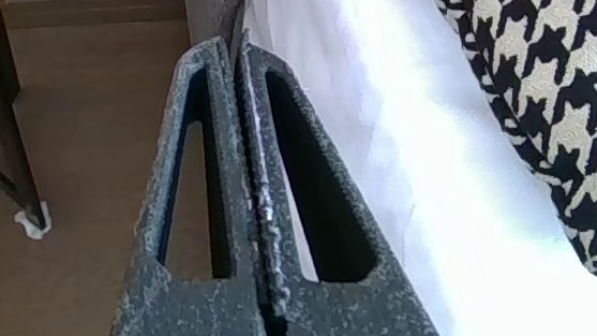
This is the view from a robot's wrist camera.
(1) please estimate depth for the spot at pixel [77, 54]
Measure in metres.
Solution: 1.024 m
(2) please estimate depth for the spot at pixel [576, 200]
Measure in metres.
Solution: 0.221 m
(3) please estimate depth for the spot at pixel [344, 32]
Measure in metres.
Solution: 0.350 m
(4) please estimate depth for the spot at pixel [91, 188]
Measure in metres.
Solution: 0.905 m
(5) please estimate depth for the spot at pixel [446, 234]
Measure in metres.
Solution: 0.277 m
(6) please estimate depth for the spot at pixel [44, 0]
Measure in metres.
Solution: 1.006 m
